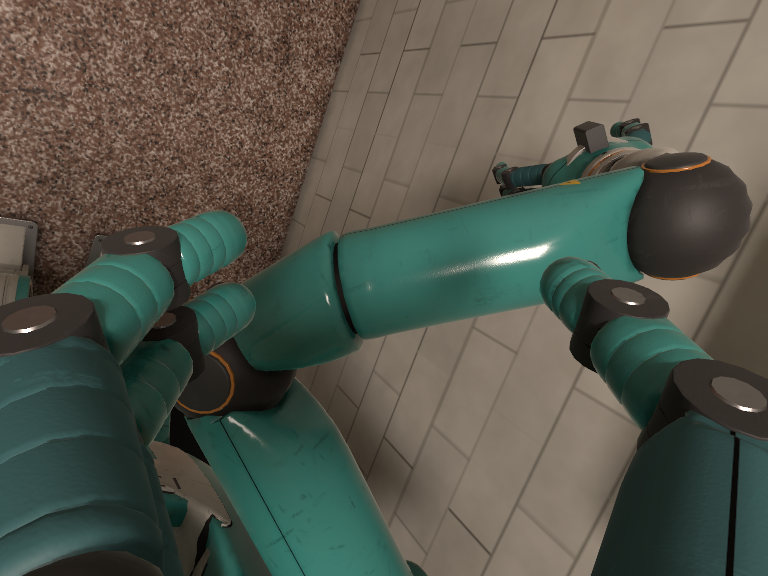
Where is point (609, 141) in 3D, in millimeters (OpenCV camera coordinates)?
(182, -118, 345)

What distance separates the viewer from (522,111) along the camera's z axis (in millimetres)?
743

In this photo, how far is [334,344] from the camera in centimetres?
25.8

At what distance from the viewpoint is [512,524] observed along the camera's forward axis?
64.6 cm

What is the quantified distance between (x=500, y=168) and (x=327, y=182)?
0.83m

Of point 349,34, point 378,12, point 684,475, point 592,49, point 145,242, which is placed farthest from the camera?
point 349,34

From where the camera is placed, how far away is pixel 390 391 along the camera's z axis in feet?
2.93

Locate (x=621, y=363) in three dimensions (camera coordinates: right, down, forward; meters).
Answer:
(0.051, 0.016, 0.092)

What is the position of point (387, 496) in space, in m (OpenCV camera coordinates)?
(0.007, 0.416, 0.854)

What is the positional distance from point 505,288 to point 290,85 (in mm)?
1166

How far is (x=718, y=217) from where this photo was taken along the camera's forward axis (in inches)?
8.74

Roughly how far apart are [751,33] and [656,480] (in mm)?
684

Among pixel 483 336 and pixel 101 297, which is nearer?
pixel 101 297

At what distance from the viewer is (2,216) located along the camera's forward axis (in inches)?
37.19

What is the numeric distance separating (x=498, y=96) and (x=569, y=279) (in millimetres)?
775

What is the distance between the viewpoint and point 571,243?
0.23m

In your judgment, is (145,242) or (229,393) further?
(229,393)

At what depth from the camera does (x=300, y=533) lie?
0.28 metres

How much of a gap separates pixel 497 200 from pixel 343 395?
2.733 feet

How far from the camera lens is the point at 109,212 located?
1070 millimetres

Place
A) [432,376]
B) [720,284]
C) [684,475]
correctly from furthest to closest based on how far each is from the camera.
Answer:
[432,376], [720,284], [684,475]

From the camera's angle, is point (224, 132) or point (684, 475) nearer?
point (684, 475)

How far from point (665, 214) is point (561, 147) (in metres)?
0.50
